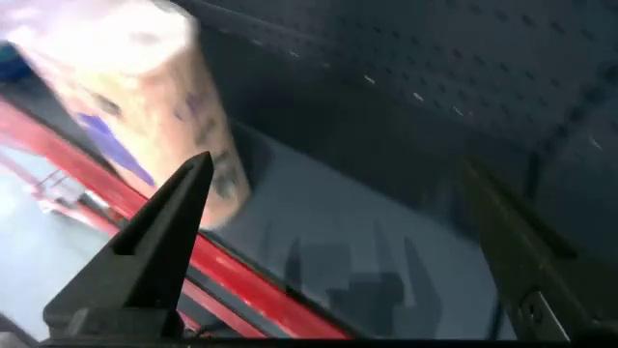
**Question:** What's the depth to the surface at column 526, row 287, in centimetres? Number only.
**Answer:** 8.2

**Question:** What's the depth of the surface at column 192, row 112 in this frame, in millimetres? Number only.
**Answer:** 215

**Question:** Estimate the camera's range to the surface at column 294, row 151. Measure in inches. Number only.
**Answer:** 14.9

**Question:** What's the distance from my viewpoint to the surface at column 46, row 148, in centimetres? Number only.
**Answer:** 38.9

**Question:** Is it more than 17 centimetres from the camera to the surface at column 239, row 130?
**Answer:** yes

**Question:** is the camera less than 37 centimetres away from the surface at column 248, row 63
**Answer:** no

